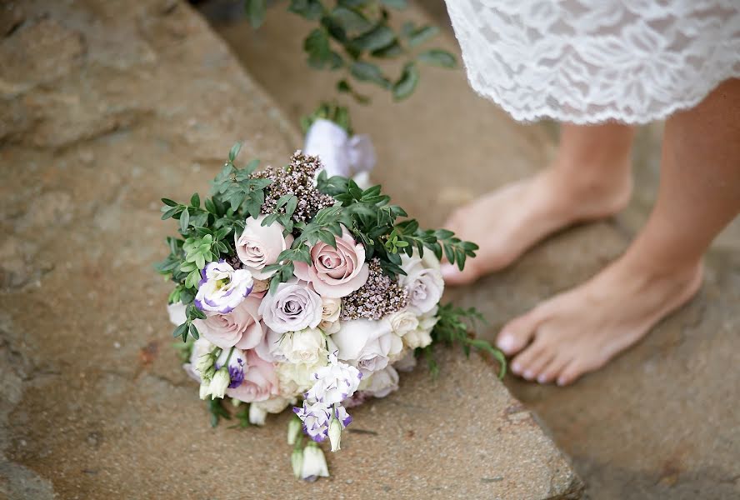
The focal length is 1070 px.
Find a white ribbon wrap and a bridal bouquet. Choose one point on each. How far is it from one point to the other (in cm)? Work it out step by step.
White ribbon wrap: at (341, 151), depth ≈ 115.2 cm
Bridal bouquet: at (305, 296), depth ≈ 91.3 cm
Offset across the image ≈ 14.7 cm
Depth offset = 115.2 - 91.3 = 23.9 cm
Total distance = √(offset across the image² + depth offset²) = √(14.7² + 23.9²) = 28.1 cm
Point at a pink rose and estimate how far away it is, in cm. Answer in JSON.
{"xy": [335, 267], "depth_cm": 91.2}
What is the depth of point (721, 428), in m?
1.10
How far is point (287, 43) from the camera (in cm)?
154.6
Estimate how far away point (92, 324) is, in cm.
108.4
